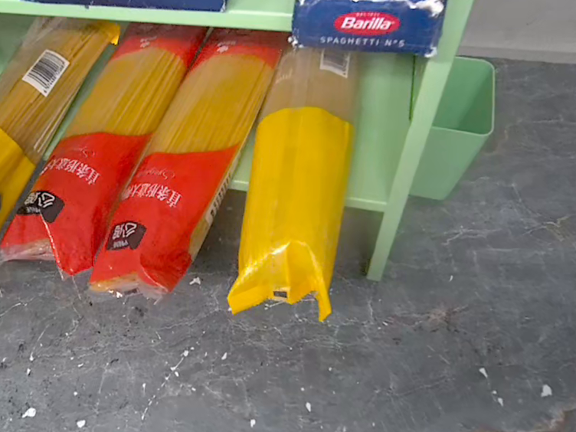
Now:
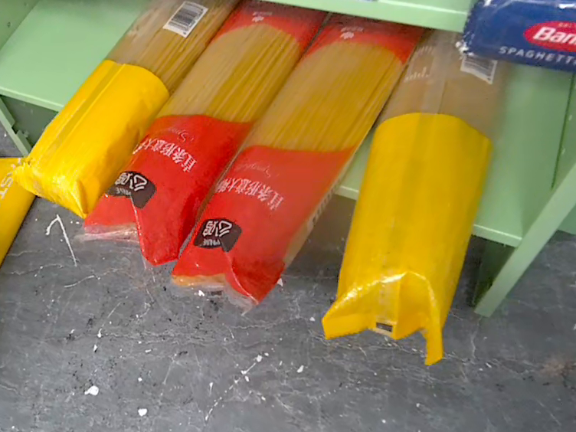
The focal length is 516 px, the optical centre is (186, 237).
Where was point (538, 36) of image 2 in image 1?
[345, 25]
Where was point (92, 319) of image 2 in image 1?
[23, 345]
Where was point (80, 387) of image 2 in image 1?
[16, 411]
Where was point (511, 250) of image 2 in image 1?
[381, 215]
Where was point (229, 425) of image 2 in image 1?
[164, 420]
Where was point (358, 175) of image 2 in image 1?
[247, 169]
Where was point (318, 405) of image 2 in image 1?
[243, 386]
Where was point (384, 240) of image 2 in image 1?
[271, 218]
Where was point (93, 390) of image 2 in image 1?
[30, 412]
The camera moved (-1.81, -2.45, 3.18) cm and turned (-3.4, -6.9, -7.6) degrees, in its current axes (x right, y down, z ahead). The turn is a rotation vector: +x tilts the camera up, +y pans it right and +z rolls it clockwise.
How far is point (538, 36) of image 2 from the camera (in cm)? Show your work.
Same point in image 1: (345, 25)
Lens distortion: small, but non-square pixels can throw off triangulation
Depth ≈ 20.1 cm
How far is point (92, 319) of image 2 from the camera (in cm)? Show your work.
Same point in image 1: (23, 345)
Lens distortion: small, but non-square pixels can throw off triangulation
Depth ≈ 50.6 cm
